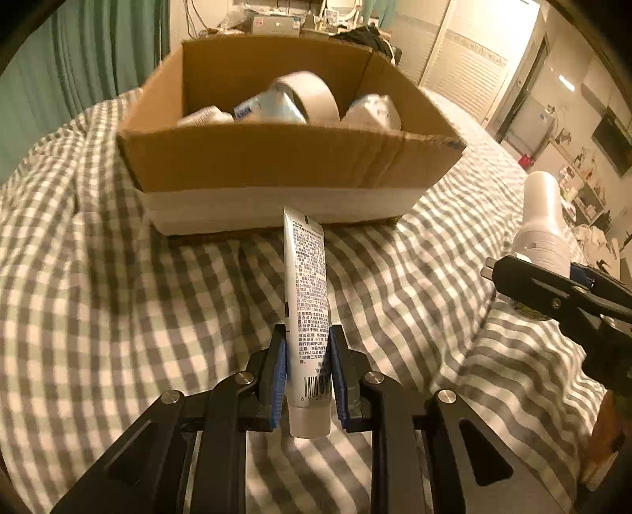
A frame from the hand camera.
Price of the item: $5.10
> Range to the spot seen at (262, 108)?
16.3 centimeters.
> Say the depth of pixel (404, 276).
19.0 centimeters.
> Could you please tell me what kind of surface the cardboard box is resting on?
A checkered fabric cover
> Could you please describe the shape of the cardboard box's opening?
The opening of the box is roughly rectangular.
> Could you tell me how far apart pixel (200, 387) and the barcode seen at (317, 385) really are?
8.0 centimeters.
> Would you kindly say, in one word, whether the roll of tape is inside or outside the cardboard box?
Inside
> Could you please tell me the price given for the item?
It is $5.10
